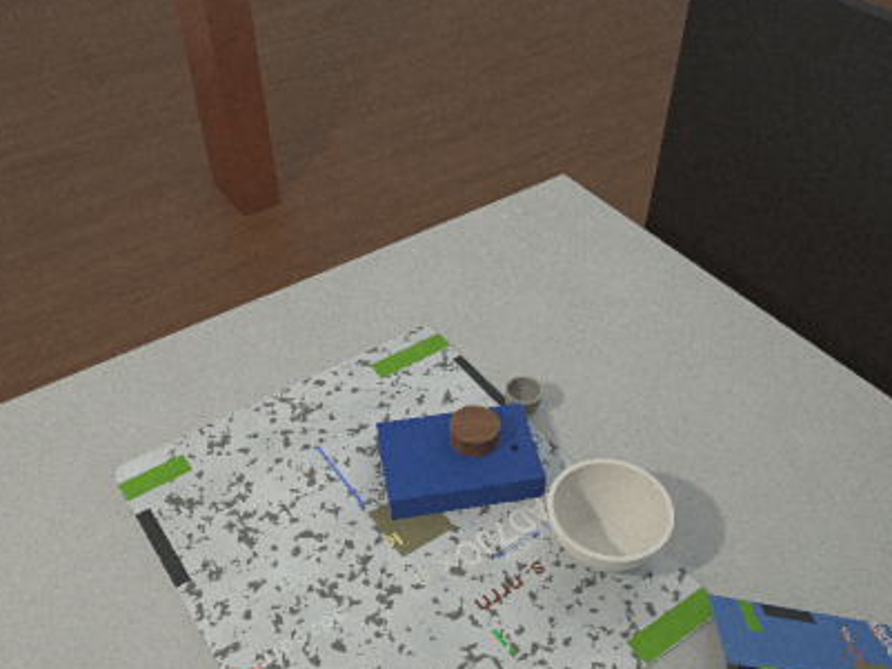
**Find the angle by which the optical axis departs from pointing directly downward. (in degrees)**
approximately 48 deg

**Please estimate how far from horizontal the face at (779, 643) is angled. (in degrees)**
approximately 35 deg

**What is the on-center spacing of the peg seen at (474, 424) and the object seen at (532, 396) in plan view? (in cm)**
approximately 7 centimetres

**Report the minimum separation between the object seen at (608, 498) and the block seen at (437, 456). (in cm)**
approximately 2 centimetres

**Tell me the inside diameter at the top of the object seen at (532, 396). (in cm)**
approximately 3 centimetres

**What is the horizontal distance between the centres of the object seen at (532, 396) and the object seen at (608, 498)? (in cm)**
approximately 14 centimetres

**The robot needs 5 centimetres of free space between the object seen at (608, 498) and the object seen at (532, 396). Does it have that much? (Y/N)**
Y

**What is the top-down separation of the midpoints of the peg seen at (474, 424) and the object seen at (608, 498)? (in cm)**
approximately 12 centimetres

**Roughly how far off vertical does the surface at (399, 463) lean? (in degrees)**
approximately 90 deg

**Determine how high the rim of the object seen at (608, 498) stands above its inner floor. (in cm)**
approximately 4 centimetres

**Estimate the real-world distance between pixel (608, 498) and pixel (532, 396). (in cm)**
approximately 12 centimetres

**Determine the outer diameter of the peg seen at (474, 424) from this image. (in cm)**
approximately 4 centimetres

